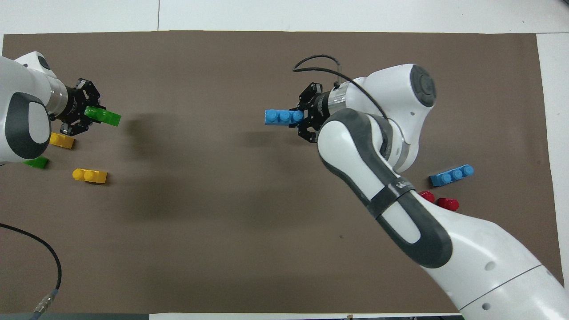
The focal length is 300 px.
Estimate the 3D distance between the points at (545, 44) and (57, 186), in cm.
146.3
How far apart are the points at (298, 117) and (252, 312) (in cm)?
53.0
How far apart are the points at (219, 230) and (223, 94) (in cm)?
38.5
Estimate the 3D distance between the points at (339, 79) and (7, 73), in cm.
72.7
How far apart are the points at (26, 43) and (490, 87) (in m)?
1.378
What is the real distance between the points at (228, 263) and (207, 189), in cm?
20.9
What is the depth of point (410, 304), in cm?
81.3
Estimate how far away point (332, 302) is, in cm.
81.5
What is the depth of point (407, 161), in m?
0.499
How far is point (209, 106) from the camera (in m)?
0.881
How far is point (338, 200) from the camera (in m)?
0.844
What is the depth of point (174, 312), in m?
0.813
